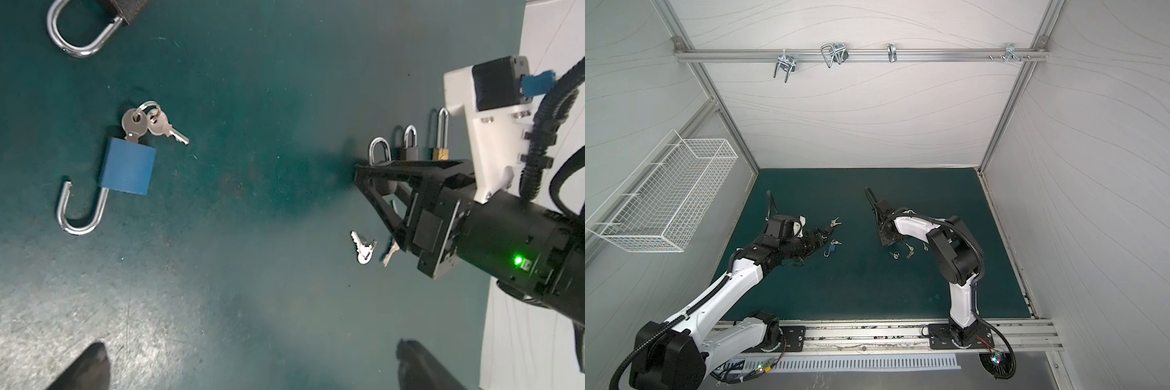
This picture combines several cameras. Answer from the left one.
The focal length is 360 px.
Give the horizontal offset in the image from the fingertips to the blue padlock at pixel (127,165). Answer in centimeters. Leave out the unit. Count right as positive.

-6.2

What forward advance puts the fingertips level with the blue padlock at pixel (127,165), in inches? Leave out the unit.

4.1

